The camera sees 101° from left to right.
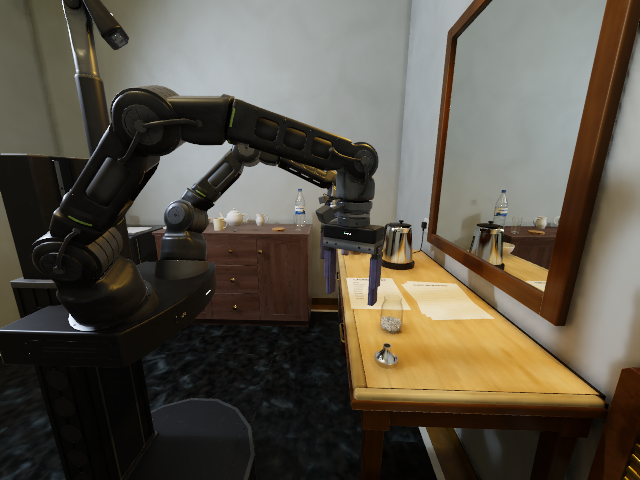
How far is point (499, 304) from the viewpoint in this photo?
93.3 centimetres

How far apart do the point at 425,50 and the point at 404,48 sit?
46.8 centimetres

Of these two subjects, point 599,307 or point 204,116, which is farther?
point 599,307

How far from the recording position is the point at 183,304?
2.228 ft

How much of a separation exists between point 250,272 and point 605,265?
1907mm

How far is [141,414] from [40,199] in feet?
2.577

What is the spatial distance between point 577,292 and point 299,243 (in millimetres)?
1574

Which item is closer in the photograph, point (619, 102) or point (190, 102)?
point (190, 102)

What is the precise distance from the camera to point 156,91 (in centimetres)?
37.8

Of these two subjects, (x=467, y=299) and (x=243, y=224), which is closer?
(x=467, y=299)

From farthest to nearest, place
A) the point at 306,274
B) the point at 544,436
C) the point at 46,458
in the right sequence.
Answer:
1. the point at 306,274
2. the point at 46,458
3. the point at 544,436

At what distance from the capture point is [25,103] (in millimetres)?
2084

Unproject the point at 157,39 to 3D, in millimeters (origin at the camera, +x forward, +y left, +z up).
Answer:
(2115, 1296, 1600)

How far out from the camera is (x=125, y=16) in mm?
2085

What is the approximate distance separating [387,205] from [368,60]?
1.163m

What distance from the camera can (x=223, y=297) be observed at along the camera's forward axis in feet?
6.995

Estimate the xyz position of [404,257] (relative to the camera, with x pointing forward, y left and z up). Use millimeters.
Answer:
(1329, -424, -88)

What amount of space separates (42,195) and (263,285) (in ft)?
5.146

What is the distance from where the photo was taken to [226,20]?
81.41 inches

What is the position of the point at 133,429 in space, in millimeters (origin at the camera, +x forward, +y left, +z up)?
(901, 634, -644)

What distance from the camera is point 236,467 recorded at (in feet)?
2.963

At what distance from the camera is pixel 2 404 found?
144.4 centimetres

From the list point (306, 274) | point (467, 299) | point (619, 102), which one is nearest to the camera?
point (619, 102)
